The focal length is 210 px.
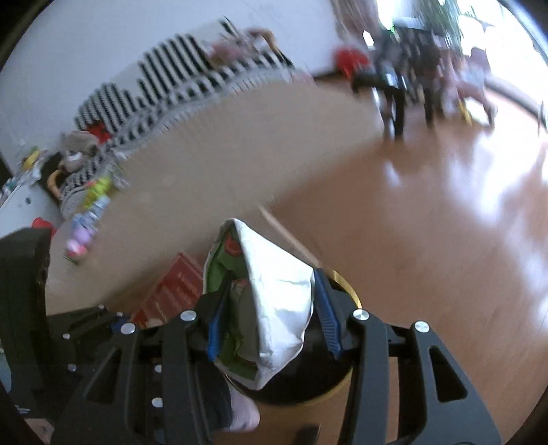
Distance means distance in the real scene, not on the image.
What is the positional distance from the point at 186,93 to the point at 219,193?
0.971m

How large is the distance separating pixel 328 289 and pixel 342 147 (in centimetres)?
17.7

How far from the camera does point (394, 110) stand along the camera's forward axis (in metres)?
0.863

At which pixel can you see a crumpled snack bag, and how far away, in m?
(274, 301), 0.083 m

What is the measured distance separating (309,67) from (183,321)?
221.6cm

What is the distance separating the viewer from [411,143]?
858 millimetres

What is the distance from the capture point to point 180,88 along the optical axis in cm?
113.8

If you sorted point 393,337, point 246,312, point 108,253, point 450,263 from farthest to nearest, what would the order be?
1. point 450,263
2. point 108,253
3. point 246,312
4. point 393,337

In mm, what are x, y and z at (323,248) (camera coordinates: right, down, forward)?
(156, 77, 665)

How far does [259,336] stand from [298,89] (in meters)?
0.469

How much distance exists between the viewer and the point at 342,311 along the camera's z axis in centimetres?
8.0

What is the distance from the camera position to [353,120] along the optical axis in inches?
9.87

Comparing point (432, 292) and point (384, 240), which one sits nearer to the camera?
point (432, 292)

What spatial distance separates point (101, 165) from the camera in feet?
2.692

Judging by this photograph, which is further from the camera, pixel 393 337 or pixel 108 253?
pixel 108 253

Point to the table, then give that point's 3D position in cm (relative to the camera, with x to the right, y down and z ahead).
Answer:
(240, 143), at (-5.1, -11.9, 29.1)

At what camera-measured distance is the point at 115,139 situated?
0.854 m

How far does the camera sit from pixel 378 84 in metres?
0.849

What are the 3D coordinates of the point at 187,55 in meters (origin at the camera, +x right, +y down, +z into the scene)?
(-0.628, -1.220, 1.047)
